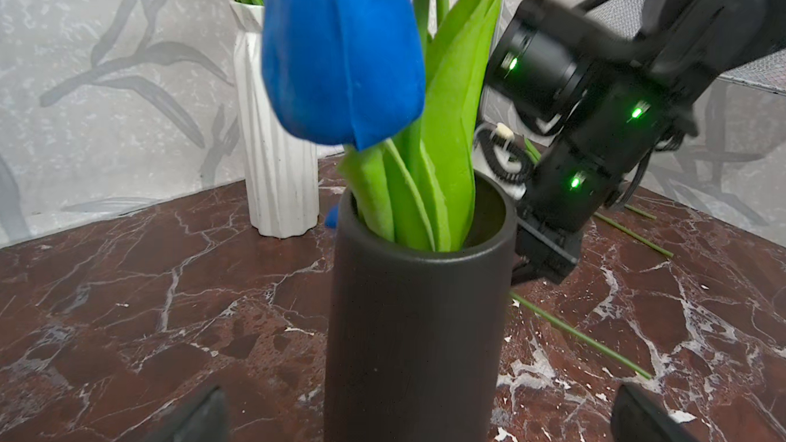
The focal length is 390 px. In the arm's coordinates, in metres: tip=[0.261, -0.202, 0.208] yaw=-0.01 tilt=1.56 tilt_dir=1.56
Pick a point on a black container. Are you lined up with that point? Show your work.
Black container: at (419, 305)
Spot straight below the gripper: below the image
Error right in the image ~ 0.002 m
Error up in the image ~ 0.036 m
Image right, in the arm's axes = (cos(yaw), sin(yaw)) = (cos(-0.01), sin(-0.01)) = (1.000, -0.010)
Image up, in the arm's axes = (-sin(yaw), cos(yaw)) = (0.010, 1.000)
Move = error right * image right + error up * image up = 0.002 * (1.000, -0.010) + 0.036 * (0.010, 1.000) = (0.002, 0.036) m
Target = tip + move = (0.261, -0.202) + (0.002, 0.036) = (0.263, -0.166) m
Length of the move = sqrt(0.002**2 + 0.036**2) = 0.036 m
Lined up (within 0.02 m)? 0.036 >= 0.02, so no
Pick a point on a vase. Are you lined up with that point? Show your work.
Vase: at (281, 158)
Spot straight below the gripper: below the image
Error right in the image ~ -0.139 m
Error up in the image ~ 0.331 m
Image right, in the arm's axes = (cos(yaw), sin(yaw)) = (cos(-0.01), sin(-0.01)) = (1.000, -0.010)
Image up, in the arm's axes = (-sin(yaw), cos(yaw)) = (0.010, 1.000)
Move = error right * image right + error up * image up = -0.139 * (1.000, -0.010) + 0.331 * (0.010, 1.000) = (-0.136, 0.332) m
Target = tip + move = (0.261, -0.202) + (-0.136, 0.332) = (0.125, 0.130) m
Length of the move = sqrt((-0.136)**2 + 0.332**2) = 0.359 m
Lined up (within 0.02 m)? 0.359 >= 0.02, so no
